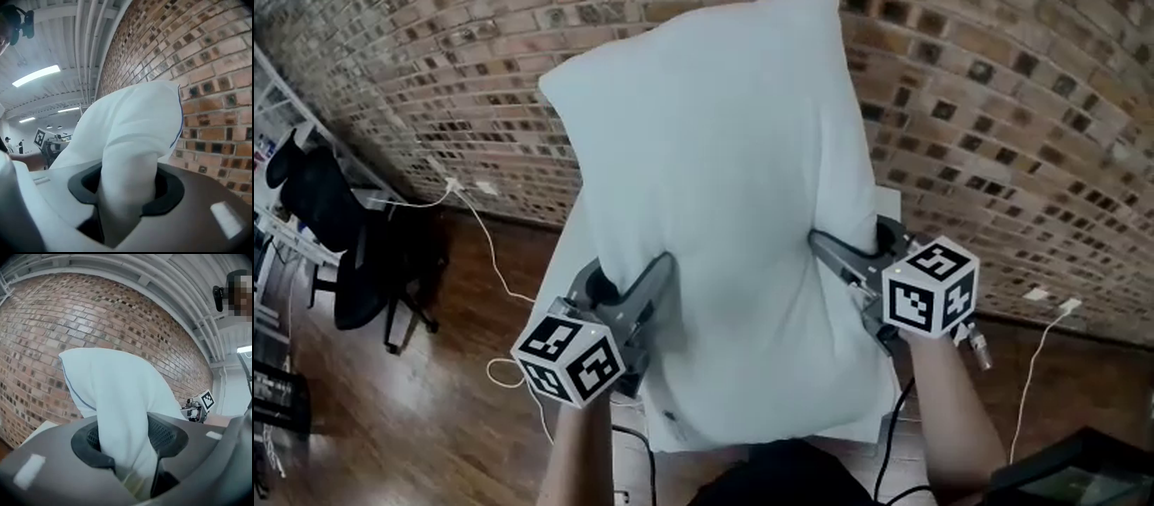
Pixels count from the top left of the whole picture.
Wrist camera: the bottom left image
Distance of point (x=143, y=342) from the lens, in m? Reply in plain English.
From the viewpoint of this photo, point (x=143, y=342) is 0.62 meters away.
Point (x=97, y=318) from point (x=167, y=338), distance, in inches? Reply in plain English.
Straight-line distance, point (x=97, y=318) to point (x=167, y=338): 30 inches.
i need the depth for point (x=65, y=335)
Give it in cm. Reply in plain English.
Point (x=65, y=335) appears at a camera distance of 39 centimeters.
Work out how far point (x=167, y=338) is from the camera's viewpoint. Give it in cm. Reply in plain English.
The depth of point (x=167, y=338) is 74 centimeters.
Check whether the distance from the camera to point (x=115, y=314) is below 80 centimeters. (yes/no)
yes
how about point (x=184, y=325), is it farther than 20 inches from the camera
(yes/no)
yes
